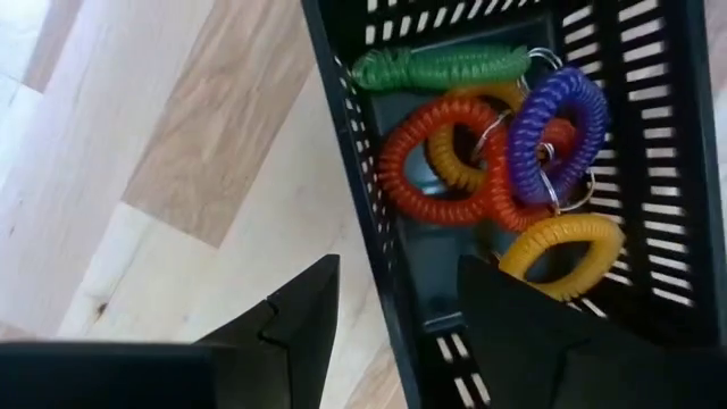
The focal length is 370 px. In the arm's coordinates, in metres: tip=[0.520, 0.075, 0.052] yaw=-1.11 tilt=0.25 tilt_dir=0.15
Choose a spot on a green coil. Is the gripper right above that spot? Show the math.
Green coil: pixel (462, 66)
Going straight down, the gripper lands at: (399, 268)
Error right in the picture ≈ 0.030 m
Error up in the picture ≈ 0.067 m
Picture right, in the arm's axes = (cos(yaw), sin(yaw)) = (cos(-1.11), sin(-1.11)) = (0.445, -0.896)
Picture up, in the arm's axes = (-sin(yaw), cos(yaw)) = (0.896, 0.445)
Move = error right × picture right + error up × picture up = 0.030 × (0.445, -0.896) + 0.067 × (0.896, 0.445) = (0.073, 0.003) m
Goal = tip + move = (0.520, 0.075) + (0.073, 0.003) = (0.593, 0.078) m
Length of the move = √(0.073² + 0.003²) = 0.073 m
Lined up (within 0.02 m)? 0.073 ≥ 0.02, so no
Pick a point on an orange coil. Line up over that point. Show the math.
Orange coil: pixel (452, 109)
Going straight down, the gripper lands at: (399, 268)
Error right in the picture ≈ 0.026 m
Error up in the picture ≈ 0.051 m
Picture right, in the arm's axes = (cos(yaw), sin(yaw)) = (cos(-1.11), sin(-1.11)) = (0.445, -0.896)
Picture up, in the arm's axes = (-sin(yaw), cos(yaw)) = (0.896, 0.445)
Move = error right × picture right + error up × picture up = 0.026 × (0.445, -0.896) + 0.051 × (0.896, 0.445) = (0.057, -0.001) m
Goal = tip + move = (0.520, 0.075) + (0.057, -0.001) = (0.577, 0.074) m
Length of the move = √(0.057² + (-0.001)²) = 0.057 m
Lined up before moving (within 0.02 m)? 0.057 ≥ 0.02, so no
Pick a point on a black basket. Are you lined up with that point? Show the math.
Black basket: pixel (632, 40)
Going straight down, the gripper lands at: (399, 268)
Error right in the picture ≈ 0.080 m
Error up in the picture ≈ 0.072 m
Picture right, in the arm's axes = (cos(yaw), sin(yaw)) = (cos(-1.11), sin(-1.11)) = (0.445, -0.896)
Picture up, in the arm's axes = (-sin(yaw), cos(yaw)) = (0.896, 0.445)
Move = error right × picture right + error up × picture up = 0.080 × (0.445, -0.896) + 0.072 × (0.896, 0.445) = (0.100, -0.040) m
Goal = tip + move = (0.520, 0.075) + (0.100, -0.040) = (0.620, 0.035) m
Length of the move = √(0.100² + (-0.040)²) = 0.108 m
Lined up (within 0.02 m)? 0.108 ≥ 0.02, so no
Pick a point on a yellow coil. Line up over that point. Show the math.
Yellow coil: pixel (571, 227)
Going straight down, the gripper lands at: (399, 268)
Error right in the picture ≈ 0.070 m
Error up in the picture ≈ 0.006 m
Picture right, in the arm's axes = (cos(yaw), sin(yaw)) = (cos(-1.11), sin(-1.11)) = (0.445, -0.896)
Picture up, in the arm's axes = (-sin(yaw), cos(yaw)) = (0.896, 0.445)
Move = error right × picture right + error up × picture up = 0.070 × (0.445, -0.896) + 0.006 × (0.896, 0.445) = (0.037, -0.060) m
Goal = tip + move = (0.520, 0.075) + (0.037, -0.060) = (0.557, 0.015) m
Length of the move = √(0.037² + (-0.060)²) = 0.070 m
Lined up before moving (within 0.02 m)? 0.070 ≥ 0.02, so no
